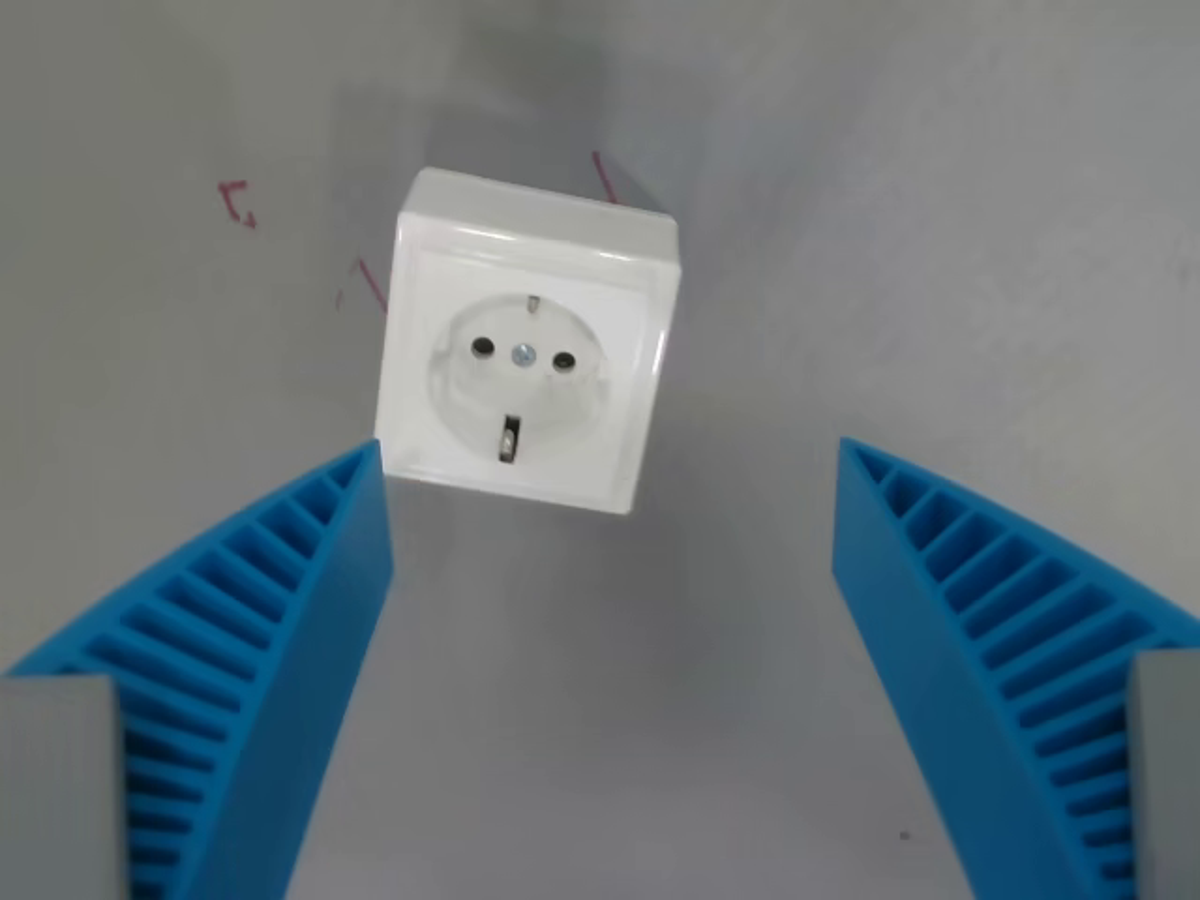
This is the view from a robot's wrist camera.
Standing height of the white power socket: 51 mm
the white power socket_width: 59 mm
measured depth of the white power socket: 256 mm
